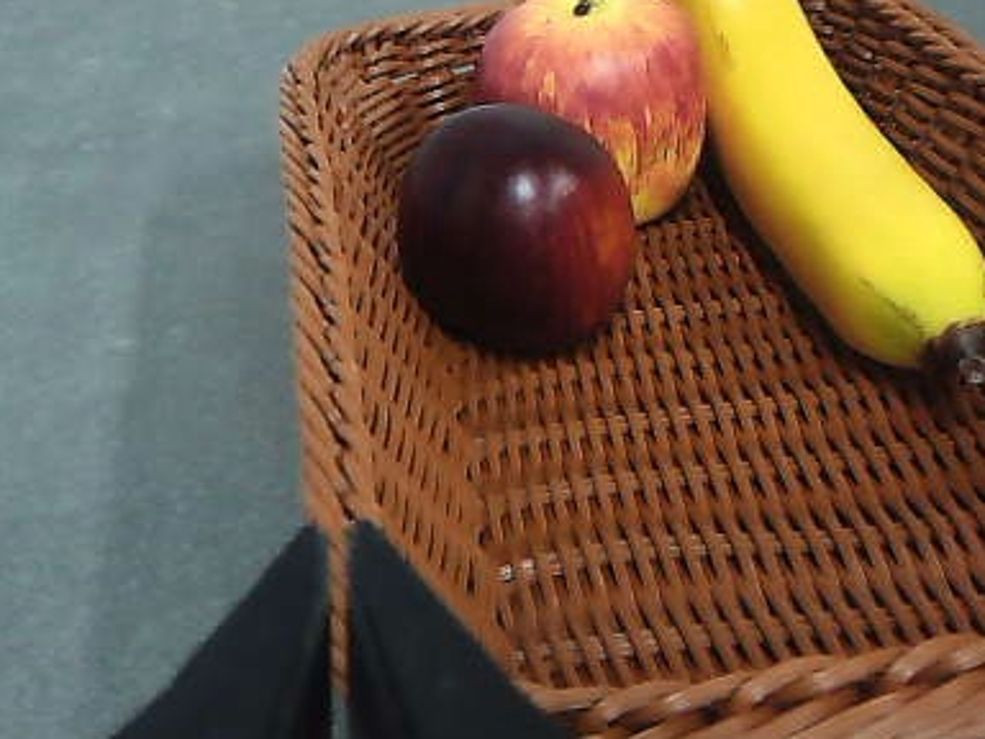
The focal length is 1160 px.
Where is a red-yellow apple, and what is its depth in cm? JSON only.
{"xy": [596, 52], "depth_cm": 32.9}
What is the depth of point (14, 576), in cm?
29.5
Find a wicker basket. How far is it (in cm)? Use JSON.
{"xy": [773, 560], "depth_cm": 25.6}
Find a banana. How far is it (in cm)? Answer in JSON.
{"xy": [875, 250], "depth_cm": 28.4}
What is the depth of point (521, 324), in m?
0.310
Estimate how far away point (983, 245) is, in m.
0.300
